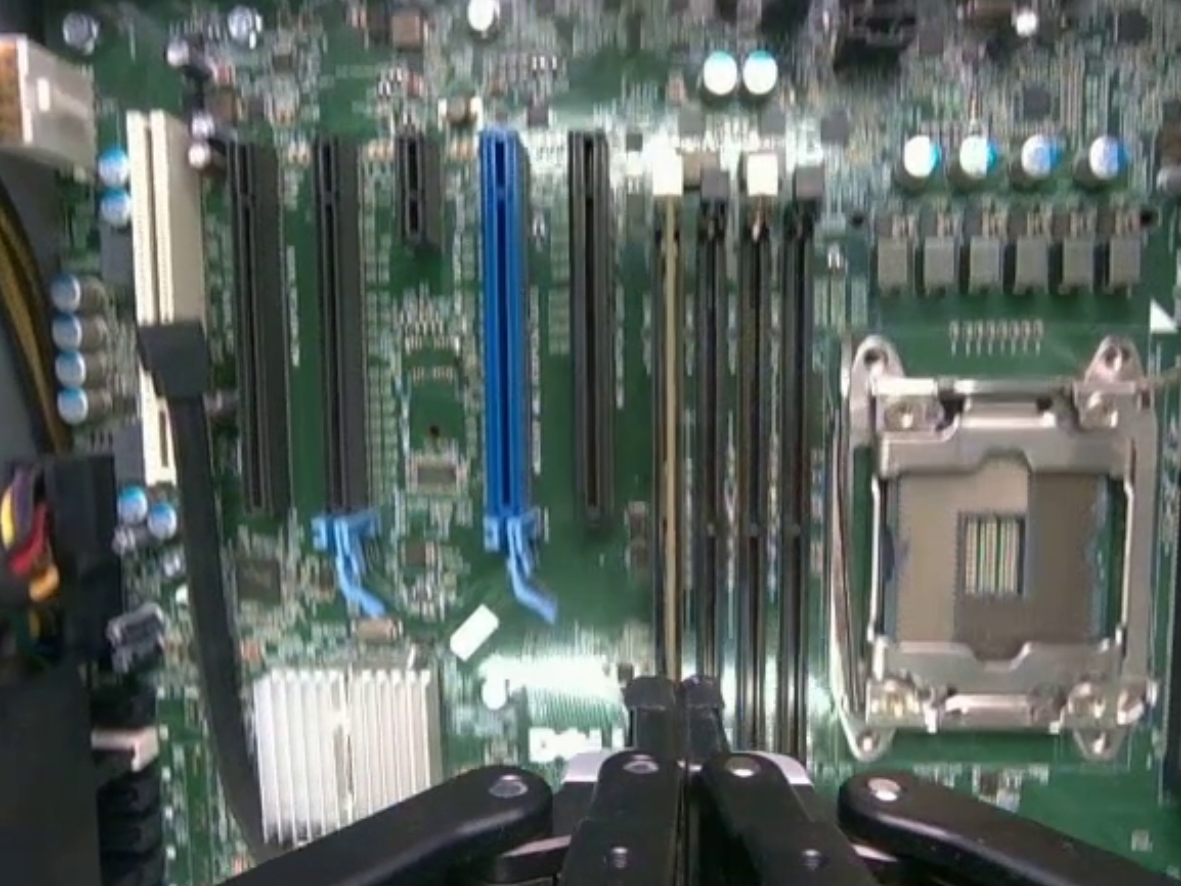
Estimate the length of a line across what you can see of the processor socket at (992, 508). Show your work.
Physical span ≈ 8.3 cm
Endpoints: (991, 728), (994, 380)
Span in pixels = √((994 - 991)² + (728 - 380)²) = 348 px
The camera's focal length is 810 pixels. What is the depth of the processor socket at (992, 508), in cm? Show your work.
Depth = focal length × physical span / span in pixels = 810 × 8.3 / 348 = 19.3 cm
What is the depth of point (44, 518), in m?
0.18
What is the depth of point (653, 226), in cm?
18.9
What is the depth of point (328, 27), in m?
0.19
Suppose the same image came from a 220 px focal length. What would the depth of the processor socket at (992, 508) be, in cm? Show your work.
Depth = focal length × physical span / span in pixels = 220 × 8.3 / 348 = 5.2 cm
